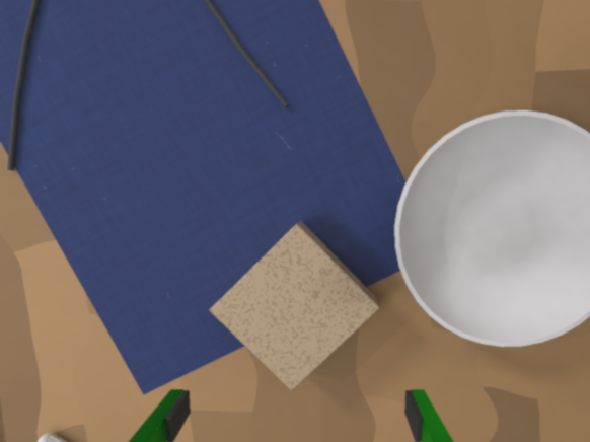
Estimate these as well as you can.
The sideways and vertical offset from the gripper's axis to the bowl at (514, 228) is 0.15 m right and 0.06 m up.
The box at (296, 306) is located 0.09 m from the end effector's fingertips.
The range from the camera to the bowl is 0.25 m.
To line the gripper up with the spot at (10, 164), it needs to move 0.22 m left.
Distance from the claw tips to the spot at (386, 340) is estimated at 0.14 m.
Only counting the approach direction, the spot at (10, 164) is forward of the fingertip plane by 0.13 m.
